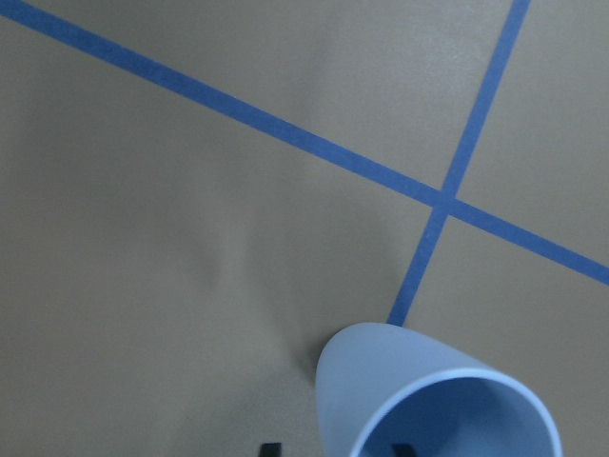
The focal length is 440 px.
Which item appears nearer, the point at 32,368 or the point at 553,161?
the point at 32,368

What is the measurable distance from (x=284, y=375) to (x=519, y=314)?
158mm

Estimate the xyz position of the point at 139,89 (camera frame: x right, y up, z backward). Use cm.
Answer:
(-8.8, 7.5, -23.4)

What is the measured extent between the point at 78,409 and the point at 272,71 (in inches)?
8.43

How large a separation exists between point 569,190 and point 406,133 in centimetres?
12.1

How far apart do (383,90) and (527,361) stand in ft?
0.659

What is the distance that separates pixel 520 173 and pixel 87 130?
258mm

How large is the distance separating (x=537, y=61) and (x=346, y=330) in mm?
208

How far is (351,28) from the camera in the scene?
255 millimetres

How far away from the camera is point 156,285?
243 mm

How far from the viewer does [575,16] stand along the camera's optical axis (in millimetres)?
284

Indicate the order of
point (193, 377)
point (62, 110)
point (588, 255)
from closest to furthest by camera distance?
point (62, 110), point (193, 377), point (588, 255)

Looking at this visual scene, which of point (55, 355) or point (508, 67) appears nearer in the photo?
point (55, 355)

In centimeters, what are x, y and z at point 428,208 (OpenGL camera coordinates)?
(7.6, 1.4, -27.1)

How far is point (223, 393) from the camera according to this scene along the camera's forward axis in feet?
0.836

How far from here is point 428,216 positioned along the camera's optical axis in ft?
0.890

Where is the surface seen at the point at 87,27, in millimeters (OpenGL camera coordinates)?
(-112, 105, -228)

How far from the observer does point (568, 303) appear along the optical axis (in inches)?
11.71

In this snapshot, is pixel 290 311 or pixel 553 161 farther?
pixel 553 161

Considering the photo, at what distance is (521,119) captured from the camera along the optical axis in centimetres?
28.1

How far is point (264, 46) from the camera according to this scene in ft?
0.807

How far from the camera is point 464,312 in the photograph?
11.09 inches

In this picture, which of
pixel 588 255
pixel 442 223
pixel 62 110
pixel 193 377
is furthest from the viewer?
pixel 588 255
